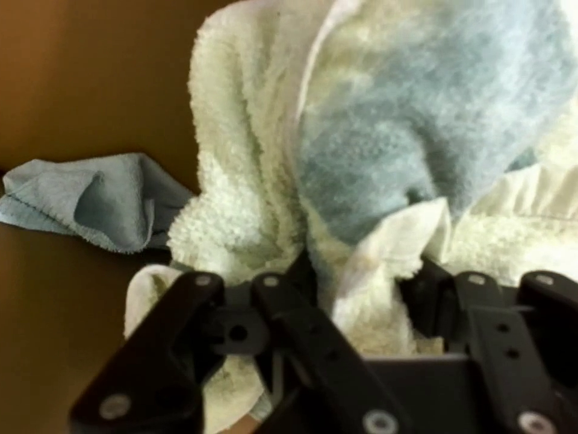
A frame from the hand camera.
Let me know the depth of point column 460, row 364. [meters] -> 0.093 m
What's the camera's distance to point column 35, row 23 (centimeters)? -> 36.6 cm
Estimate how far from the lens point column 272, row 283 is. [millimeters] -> 119 mm
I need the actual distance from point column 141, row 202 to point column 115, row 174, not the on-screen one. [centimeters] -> 3.4 cm
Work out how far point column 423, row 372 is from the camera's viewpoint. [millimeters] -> 91 mm
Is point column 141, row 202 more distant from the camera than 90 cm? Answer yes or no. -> No
